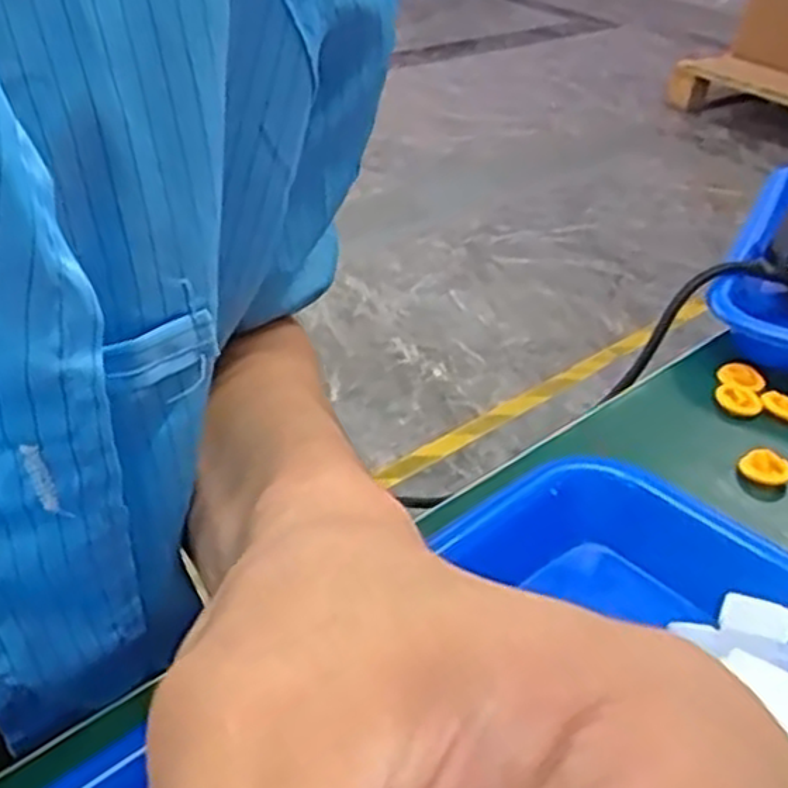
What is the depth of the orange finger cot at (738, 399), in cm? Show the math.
Endpoints: (712, 395), (763, 407)
Physical span ≈ 2.3 cm
Span in the image = sqrt((763 - 712)^2 + (407 - 395)^2) = 52 px
Focal length ≈ 920 px
Depth = focal length * physical span / span in the image = 920 * 2.3 / 52 = 40.7 cm
